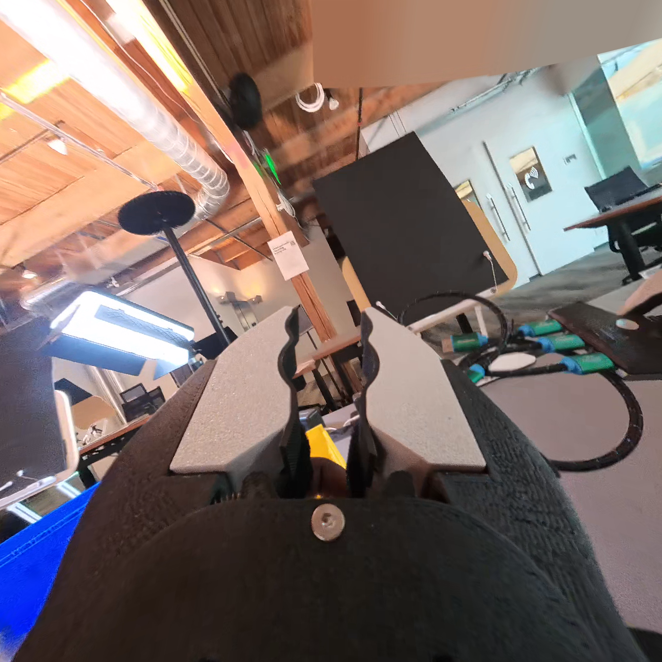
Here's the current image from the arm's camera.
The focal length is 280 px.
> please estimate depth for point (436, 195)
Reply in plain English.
The photo places point (436, 195) at a depth of 0.65 m.
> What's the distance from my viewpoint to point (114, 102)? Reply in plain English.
The camera sees point (114, 102) at a depth of 1.65 m.
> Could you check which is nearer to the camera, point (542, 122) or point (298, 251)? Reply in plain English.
Comparing point (542, 122) and point (298, 251), the smaller distance from the camera belongs to point (298, 251).
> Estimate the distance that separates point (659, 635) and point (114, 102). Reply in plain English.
The Euclidean distance from point (659, 635) to point (114, 102) measures 2.60 m.
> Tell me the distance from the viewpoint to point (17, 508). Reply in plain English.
The distance between the lens and point (17, 508) is 0.73 m.
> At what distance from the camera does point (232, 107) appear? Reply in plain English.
From where the picture was taken, point (232, 107) is about 2.51 m away.
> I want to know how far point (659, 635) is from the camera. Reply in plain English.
Point (659, 635) sits 0.16 m from the camera.
